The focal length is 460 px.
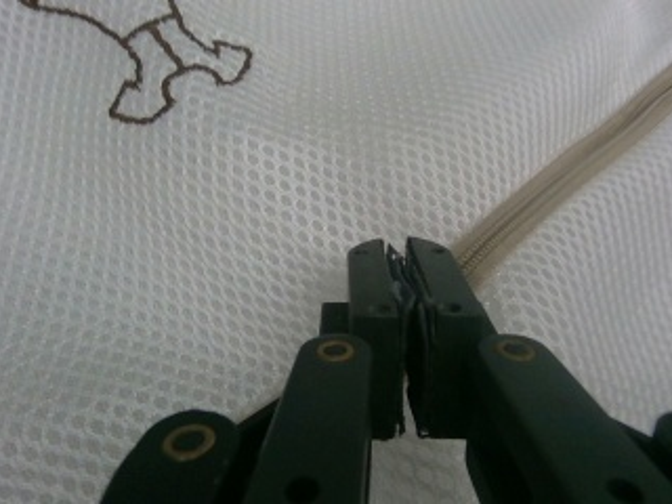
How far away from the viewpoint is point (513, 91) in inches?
6.07

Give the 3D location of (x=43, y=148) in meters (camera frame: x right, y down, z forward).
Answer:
(-0.081, -0.029, 0.129)

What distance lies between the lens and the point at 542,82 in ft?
0.518

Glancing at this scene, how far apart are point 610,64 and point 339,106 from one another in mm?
108

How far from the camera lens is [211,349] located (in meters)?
0.112

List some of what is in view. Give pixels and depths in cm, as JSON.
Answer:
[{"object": "zipper", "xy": [561, 179], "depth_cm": 14.4}]

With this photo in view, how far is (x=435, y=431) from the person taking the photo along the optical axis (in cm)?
7.6

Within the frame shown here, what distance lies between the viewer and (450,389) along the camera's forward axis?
0.245ft

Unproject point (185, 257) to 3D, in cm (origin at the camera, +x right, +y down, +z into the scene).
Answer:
(-3.9, 0.1, 12.2)

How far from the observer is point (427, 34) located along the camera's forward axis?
0.164 metres

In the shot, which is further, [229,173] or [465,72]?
[465,72]

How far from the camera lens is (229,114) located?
0.137m

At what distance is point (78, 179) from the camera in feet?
0.419

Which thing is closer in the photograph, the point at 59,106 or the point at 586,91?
the point at 59,106

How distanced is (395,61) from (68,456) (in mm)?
147

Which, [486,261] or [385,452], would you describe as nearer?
[385,452]

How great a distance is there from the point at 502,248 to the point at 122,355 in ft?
0.317

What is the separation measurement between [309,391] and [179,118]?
102 mm
